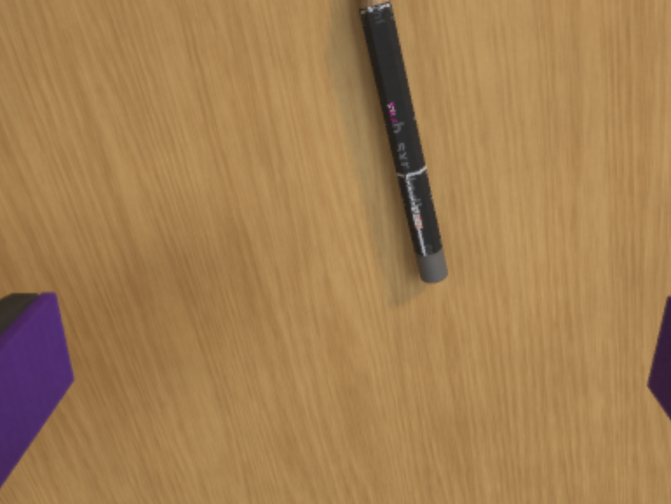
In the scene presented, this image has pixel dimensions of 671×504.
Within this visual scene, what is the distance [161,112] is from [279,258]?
0.07 meters

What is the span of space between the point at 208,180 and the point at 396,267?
0.259 feet

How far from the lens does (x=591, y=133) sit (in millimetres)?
230

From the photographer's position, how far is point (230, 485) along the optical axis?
11.92 inches

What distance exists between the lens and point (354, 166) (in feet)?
0.79

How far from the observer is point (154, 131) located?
239 mm

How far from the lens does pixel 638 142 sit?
0.754 feet

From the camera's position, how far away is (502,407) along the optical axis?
27.6 centimetres

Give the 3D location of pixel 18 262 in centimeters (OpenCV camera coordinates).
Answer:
(-12.8, 0.4, 26.4)

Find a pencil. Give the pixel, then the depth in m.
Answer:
(399,121), 0.222 m

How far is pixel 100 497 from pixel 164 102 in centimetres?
19.4

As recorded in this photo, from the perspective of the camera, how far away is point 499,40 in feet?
0.72

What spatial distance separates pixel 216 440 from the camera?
0.29m

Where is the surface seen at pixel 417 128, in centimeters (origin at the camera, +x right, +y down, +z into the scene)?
(2.8, -4.3, 22.7)
